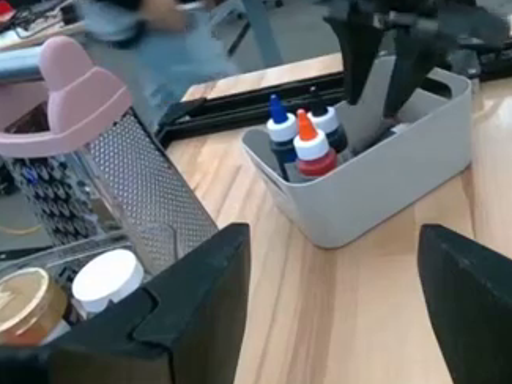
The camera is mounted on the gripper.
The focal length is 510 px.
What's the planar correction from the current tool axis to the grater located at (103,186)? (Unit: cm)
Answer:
14.9 centimetres left and 8.9 centimetres down.
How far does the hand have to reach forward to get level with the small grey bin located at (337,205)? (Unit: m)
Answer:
Roughly 0.279 metres.
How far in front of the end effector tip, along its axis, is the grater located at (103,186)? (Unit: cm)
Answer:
Roughly 24.8 centimetres.
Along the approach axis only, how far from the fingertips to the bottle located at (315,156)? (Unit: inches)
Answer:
Roughly 11.5 inches.
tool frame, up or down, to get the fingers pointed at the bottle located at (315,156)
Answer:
Down.
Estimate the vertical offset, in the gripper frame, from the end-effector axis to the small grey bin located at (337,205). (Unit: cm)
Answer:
11.8 centimetres down.
